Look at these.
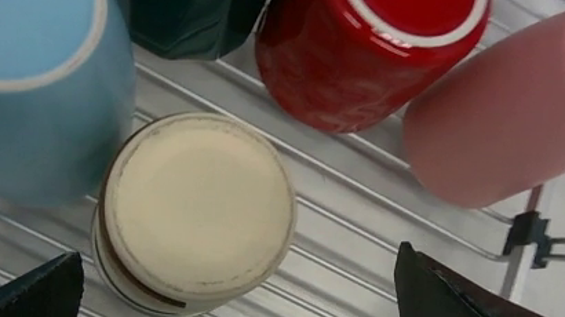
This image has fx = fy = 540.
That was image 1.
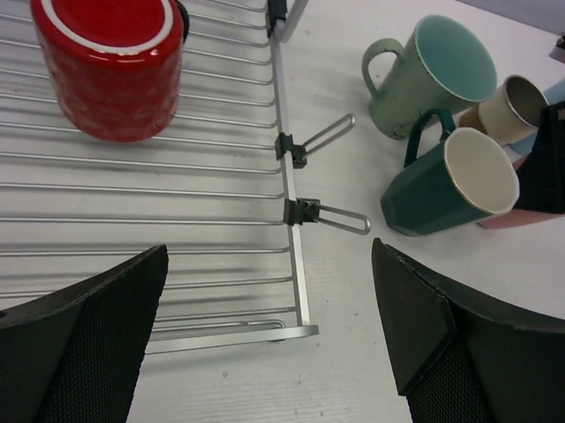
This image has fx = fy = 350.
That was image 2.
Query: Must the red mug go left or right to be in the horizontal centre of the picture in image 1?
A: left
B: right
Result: A: left
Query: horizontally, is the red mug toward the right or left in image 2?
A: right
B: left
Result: B: left
